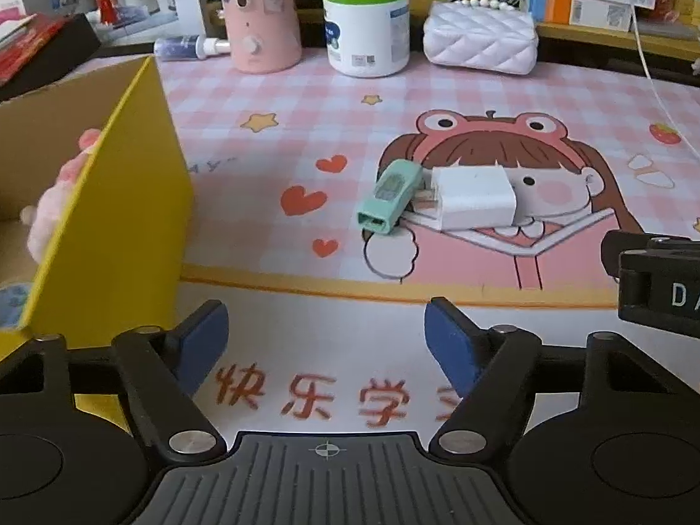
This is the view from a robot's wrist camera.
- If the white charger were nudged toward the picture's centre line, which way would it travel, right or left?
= left
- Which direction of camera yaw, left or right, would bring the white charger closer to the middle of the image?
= right
